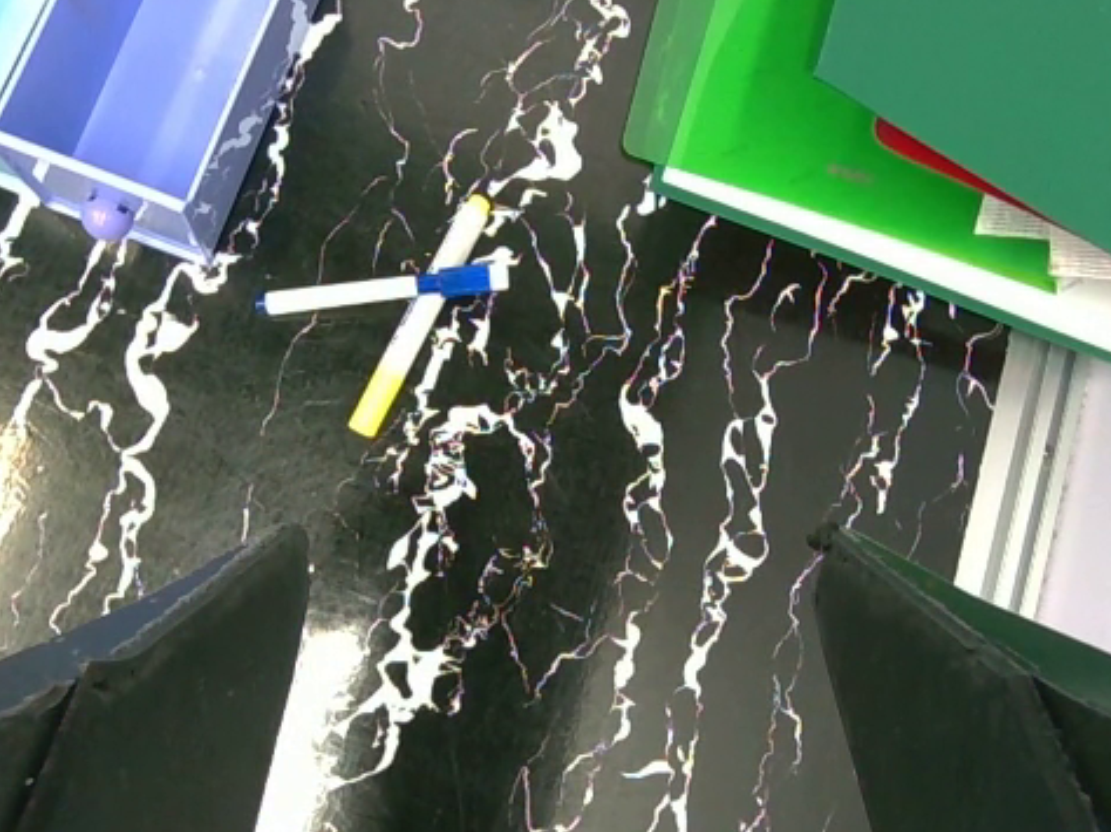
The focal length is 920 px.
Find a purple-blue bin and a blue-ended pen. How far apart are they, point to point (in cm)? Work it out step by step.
Purple-blue bin: at (162, 52), depth ≈ 41.2 cm
Blue-ended pen: at (458, 282), depth ≈ 40.7 cm
Difference across the image ≈ 17.1 cm
Depth difference = 41.2 - 40.7 = 0.5 cm
Distance = √(difference across the image² + depth difference²) = √(17.1² + 0.5²) = 17.1 cm
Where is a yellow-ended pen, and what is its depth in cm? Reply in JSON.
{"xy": [469, 223], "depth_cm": 43.0}
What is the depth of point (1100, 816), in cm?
6.9
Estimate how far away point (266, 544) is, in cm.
13.6
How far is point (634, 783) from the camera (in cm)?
41.8
